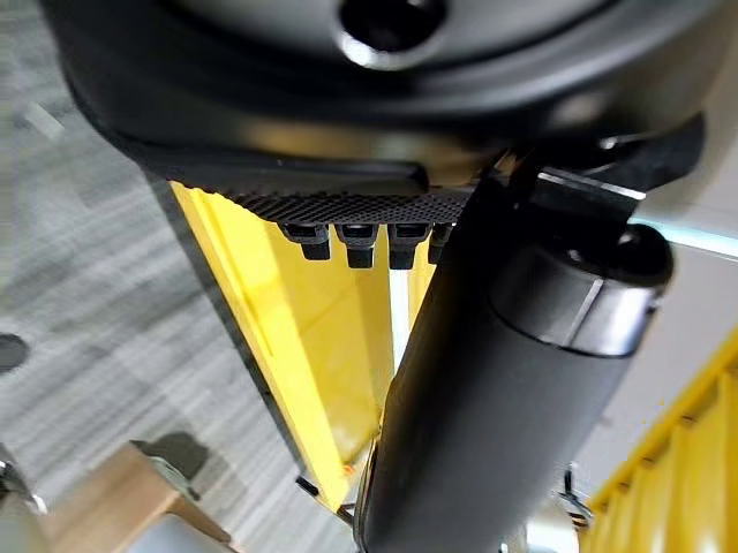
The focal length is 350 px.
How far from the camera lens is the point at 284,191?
0.208ft

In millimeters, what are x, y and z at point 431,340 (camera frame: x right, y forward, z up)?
(8, 64, -9)

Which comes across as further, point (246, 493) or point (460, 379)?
point (246, 493)

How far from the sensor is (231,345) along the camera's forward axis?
803 millimetres

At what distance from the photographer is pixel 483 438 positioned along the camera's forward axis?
6.3cm

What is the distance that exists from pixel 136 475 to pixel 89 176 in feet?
1.68

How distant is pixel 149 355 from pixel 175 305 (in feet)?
0.34

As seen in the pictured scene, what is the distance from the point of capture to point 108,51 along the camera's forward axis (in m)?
0.04

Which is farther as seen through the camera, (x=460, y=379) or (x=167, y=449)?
(x=167, y=449)

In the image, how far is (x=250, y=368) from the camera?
0.87 meters

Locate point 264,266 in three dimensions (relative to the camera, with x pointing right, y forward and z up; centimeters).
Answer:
(-19.9, 57.4, 4.1)

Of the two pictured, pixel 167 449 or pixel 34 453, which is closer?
pixel 34 453

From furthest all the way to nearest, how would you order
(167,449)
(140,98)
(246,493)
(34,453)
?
1. (246,493)
2. (167,449)
3. (34,453)
4. (140,98)

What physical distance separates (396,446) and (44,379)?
713 mm

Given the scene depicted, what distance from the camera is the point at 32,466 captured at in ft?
1.82

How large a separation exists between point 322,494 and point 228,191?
1198 mm

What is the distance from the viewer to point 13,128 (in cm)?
42.8

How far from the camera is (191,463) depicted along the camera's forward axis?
2.695 feet

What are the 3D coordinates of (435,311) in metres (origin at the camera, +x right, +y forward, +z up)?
(0.009, 0.063, -0.004)

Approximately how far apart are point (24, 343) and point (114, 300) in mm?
126

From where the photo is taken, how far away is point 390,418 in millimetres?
83

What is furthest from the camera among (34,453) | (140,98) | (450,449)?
(34,453)

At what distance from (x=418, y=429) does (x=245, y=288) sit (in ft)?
1.79
